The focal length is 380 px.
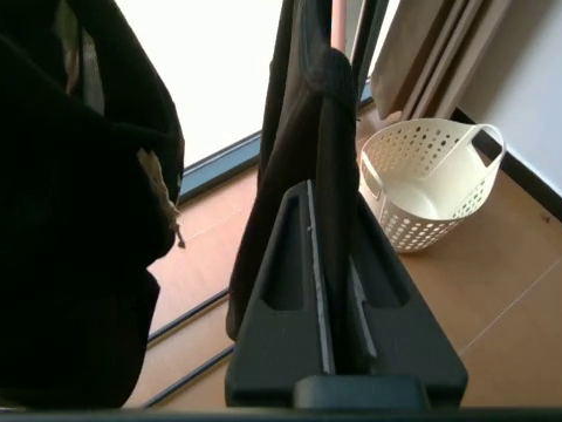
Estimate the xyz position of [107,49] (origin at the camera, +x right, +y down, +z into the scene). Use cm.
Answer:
(-18.1, -16.8, 40.2)

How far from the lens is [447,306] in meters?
1.28

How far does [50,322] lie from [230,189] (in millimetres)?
1252

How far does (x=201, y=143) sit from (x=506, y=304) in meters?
1.27

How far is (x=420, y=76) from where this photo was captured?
1415 mm

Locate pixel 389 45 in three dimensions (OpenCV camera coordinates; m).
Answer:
(0.396, -0.607, 1.379)

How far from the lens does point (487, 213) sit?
146.6 centimetres

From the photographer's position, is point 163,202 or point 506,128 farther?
point 506,128

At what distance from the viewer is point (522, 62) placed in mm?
1285

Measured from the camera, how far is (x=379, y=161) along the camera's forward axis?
1408 mm

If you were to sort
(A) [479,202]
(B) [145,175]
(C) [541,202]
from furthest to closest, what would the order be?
(C) [541,202], (A) [479,202], (B) [145,175]

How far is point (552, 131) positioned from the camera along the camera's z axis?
51.75 inches

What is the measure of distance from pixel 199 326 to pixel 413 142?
3.172ft

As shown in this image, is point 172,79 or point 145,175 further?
point 172,79

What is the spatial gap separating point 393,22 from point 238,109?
25.65 inches

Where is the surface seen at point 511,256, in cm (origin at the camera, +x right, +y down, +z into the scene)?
(85.1, 16.7, 137.5)

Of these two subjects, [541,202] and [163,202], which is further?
[541,202]

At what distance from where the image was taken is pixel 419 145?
1360mm

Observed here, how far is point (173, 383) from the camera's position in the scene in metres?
1.14

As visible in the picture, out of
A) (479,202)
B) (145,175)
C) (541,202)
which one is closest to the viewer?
(145,175)

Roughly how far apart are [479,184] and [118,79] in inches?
43.80

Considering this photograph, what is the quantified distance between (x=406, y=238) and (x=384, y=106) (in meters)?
0.68

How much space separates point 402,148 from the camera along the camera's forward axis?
1.36 m
